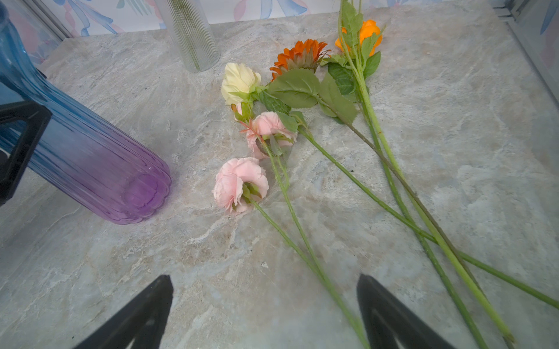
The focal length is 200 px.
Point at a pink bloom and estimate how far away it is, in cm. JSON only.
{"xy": [239, 171], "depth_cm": 24.8}
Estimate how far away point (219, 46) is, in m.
0.466
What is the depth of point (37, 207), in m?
0.335
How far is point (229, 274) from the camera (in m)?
0.240
